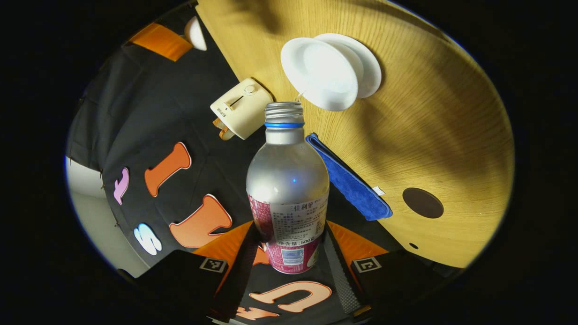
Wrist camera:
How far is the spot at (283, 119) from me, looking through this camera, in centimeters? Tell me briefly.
Depth: 9 centimetres.
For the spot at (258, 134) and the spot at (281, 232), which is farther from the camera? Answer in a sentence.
The spot at (258, 134), it's more distant.
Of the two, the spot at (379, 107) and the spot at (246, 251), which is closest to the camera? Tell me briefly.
the spot at (246, 251)
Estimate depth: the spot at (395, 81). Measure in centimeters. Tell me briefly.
10 centimetres from the camera.
